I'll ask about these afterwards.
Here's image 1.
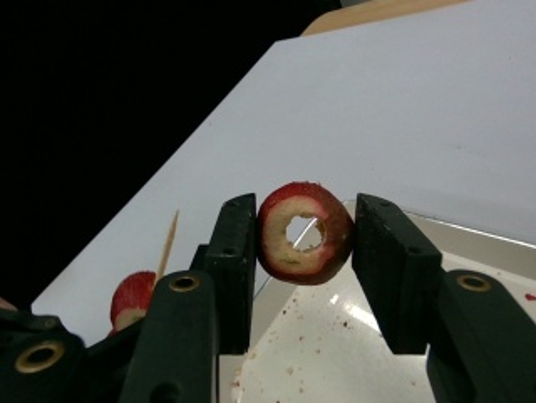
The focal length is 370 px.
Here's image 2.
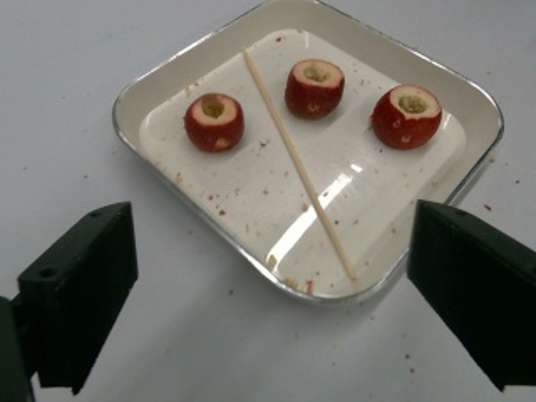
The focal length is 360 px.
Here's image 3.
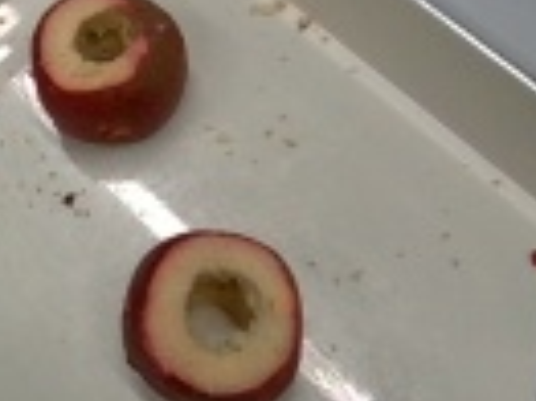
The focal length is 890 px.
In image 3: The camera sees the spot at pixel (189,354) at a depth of 13.7 centimetres.
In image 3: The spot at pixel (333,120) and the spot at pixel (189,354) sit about 5.8 centimetres from each other.
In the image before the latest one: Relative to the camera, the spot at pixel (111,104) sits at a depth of 19.6 centimetres.
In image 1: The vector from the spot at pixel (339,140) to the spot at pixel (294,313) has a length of 15.8 centimetres.
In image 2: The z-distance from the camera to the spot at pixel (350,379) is 13.6 centimetres.
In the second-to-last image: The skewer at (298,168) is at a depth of 17.8 centimetres.
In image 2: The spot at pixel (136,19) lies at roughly 23.6 centimetres from the camera.
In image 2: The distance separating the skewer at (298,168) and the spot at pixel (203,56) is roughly 8.7 centimetres.
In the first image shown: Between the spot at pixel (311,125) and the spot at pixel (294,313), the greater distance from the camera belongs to the spot at pixel (311,125).
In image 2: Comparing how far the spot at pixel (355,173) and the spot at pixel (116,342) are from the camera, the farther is the spot at pixel (355,173).
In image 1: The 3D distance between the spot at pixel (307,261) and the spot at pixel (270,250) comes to 0.9 centimetres.
